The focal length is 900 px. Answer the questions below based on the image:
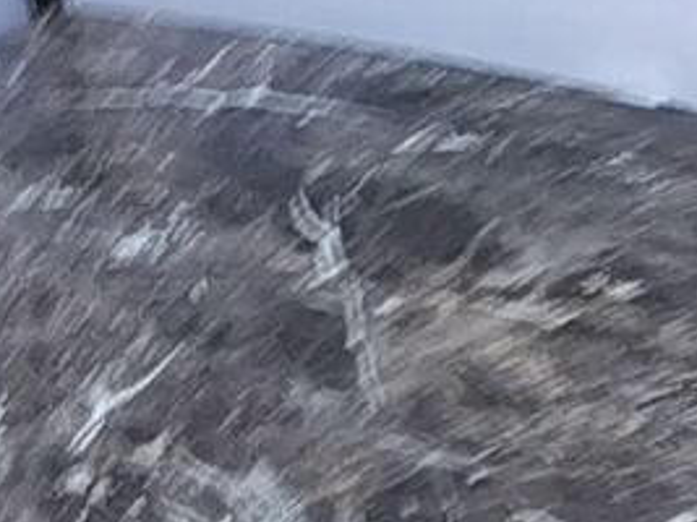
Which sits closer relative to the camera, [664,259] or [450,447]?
[450,447]

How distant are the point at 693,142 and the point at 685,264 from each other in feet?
0.364

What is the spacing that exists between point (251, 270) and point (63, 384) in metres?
0.111

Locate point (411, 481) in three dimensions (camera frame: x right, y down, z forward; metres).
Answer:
(0.023, 0.084, 0.334)

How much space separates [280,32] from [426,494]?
493 mm

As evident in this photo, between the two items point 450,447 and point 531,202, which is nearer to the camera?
point 450,447

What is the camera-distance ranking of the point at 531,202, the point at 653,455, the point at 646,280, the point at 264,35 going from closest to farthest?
the point at 653,455
the point at 646,280
the point at 531,202
the point at 264,35

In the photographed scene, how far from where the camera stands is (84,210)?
1.737 ft

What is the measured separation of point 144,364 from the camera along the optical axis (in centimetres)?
41.4

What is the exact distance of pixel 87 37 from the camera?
0.757 m

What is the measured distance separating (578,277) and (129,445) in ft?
0.712

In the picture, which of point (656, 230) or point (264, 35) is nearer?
point (656, 230)

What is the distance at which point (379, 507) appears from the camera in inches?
12.92

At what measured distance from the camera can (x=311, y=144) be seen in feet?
1.778

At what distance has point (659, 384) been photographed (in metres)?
0.347

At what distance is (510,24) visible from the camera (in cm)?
58.8

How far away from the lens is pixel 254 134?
0.564m

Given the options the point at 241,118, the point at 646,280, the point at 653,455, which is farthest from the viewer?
the point at 241,118

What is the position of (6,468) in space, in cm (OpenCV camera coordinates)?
(-15.5, 9.0, 37.6)

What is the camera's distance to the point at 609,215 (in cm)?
43.9

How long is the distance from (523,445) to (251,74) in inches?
15.17

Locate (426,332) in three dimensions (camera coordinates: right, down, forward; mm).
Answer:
(35, 32, 398)

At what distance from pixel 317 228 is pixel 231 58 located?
0.805 ft
